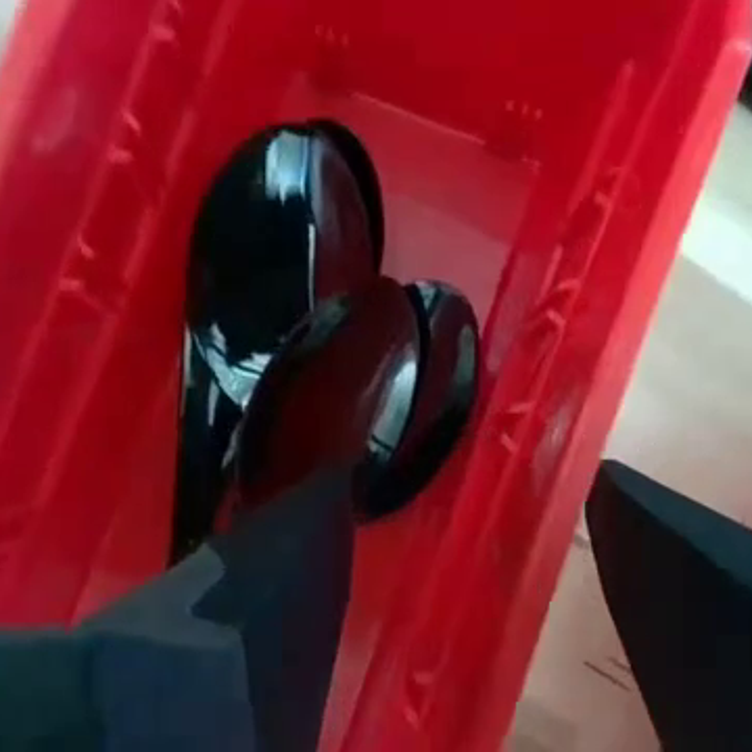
Operator: From the fingertips, how far forward (along the gripper axis) is the long red bin at pixel [533, 111]?
Robot: about 93 millimeters
Operator: If I want the jaws centered on the long red bin at pixel [533, 111] vertically in the wrist view, how far up or down do I go?
Robot: 57 millimeters up
Operator: Would the gripper have to move left or right to meet the long red bin at pixel [533, 111]?
Robot: right
